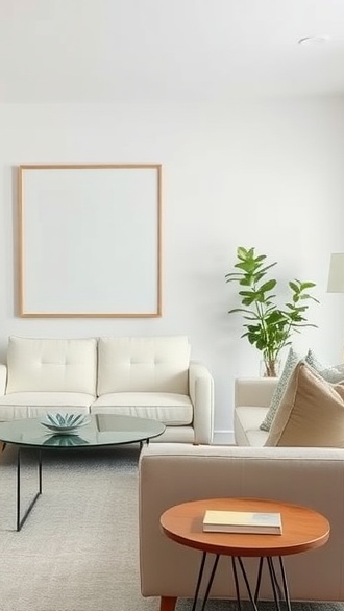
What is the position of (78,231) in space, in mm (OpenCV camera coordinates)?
(-692, -544, 5980)

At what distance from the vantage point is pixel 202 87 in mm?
5569

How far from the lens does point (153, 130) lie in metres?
6.00

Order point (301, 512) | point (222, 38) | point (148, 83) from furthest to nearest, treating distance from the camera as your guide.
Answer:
point (148, 83) > point (222, 38) > point (301, 512)

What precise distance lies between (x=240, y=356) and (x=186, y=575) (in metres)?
3.55

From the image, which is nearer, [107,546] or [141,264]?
[107,546]

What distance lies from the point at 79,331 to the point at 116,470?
1.39m

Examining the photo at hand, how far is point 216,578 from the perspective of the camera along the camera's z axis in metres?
2.54

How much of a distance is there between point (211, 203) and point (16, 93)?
1.60 meters

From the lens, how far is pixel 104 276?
6.00m

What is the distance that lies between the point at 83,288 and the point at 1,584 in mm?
3188

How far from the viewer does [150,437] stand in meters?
4.04

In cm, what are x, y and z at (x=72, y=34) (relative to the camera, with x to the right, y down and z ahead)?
(-54, -147, 440)

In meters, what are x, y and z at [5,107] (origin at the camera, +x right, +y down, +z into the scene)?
(-1.23, -1.46, 5.95)

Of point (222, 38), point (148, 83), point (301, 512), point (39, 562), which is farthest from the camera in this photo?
point (148, 83)

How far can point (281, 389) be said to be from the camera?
3767 millimetres

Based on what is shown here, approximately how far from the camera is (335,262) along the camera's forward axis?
5268mm

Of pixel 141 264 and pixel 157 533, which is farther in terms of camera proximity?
pixel 141 264

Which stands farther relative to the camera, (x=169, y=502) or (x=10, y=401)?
(x=10, y=401)

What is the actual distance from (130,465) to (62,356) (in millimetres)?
992

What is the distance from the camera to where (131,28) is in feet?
14.2

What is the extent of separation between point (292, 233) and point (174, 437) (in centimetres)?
191

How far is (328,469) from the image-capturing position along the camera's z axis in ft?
8.29
